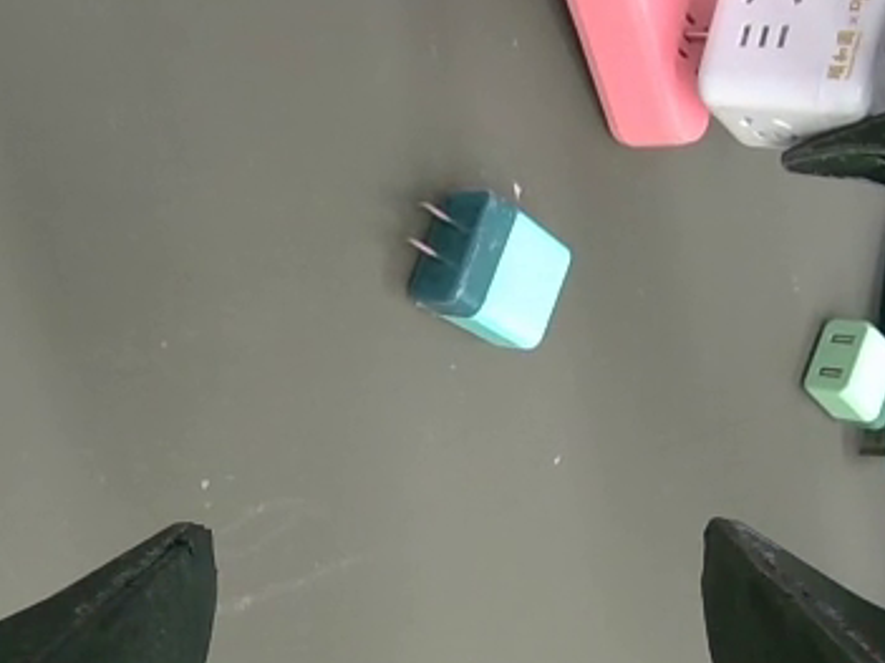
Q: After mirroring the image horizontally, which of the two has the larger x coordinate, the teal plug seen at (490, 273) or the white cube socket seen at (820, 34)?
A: the teal plug
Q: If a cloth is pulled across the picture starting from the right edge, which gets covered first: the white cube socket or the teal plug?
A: the white cube socket
